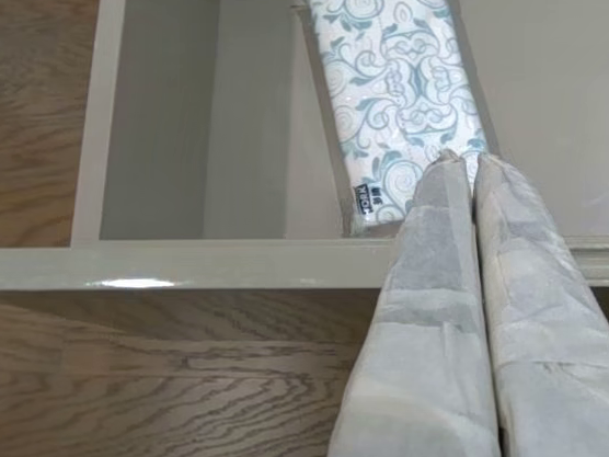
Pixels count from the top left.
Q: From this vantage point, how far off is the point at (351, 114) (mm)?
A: It's 494 mm away.
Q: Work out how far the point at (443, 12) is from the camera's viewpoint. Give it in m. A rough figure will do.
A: 0.51 m or so.
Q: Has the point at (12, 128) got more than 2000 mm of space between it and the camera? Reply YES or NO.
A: NO.
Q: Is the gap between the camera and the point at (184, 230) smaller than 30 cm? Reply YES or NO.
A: NO.
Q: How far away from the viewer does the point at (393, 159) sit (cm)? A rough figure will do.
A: Roughly 48 cm.
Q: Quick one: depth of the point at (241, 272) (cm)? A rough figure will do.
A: Somewhere near 31 cm.
